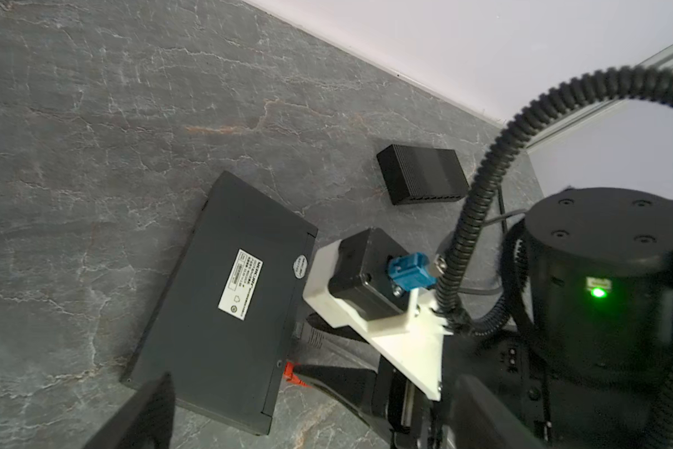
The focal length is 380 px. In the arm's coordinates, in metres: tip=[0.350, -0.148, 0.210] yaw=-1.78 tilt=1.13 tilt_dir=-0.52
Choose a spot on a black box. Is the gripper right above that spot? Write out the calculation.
Black box: at (422, 171)
Where the gripper would land: (126, 430)
Gap right in the picture ≈ 0.284 m
Gap up in the picture ≈ 0.264 m
Picture right, in the arm's axes = (cos(yaw), sin(yaw)) = (cos(-1.78), sin(-1.78)) = (-0.208, -0.978)
Picture up, in the arm's axes = (-sin(yaw), cos(yaw)) = (0.978, -0.208)
Move = gap right × picture right + gap up × picture up = 0.284 × (-0.208, -0.978) + 0.264 × (0.978, -0.208) = (0.199, -0.333) m
Goal = tip + move = (0.350, -0.148) + (0.199, -0.333) = (0.549, -0.481) m
Distance to move = √(0.199² + (-0.333)²) = 0.388 m
Lined up (within 0.02 m)? 0.388 ≥ 0.02, so no
